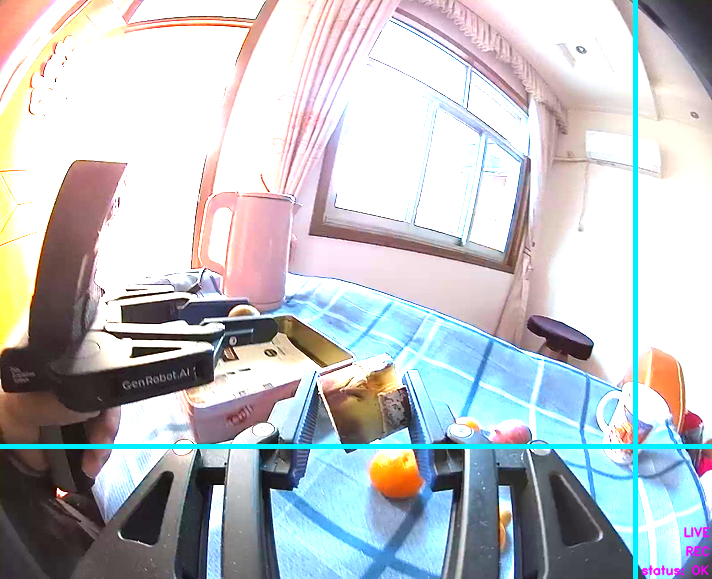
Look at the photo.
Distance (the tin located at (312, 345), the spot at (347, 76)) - 1.219 meters
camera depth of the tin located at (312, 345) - 0.383 meters
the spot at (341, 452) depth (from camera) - 0.227 meters
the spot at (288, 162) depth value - 1.000 meters
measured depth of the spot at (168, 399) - 0.224 meters
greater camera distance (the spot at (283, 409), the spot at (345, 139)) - The spot at (345, 139)
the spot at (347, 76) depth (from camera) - 0.912 meters
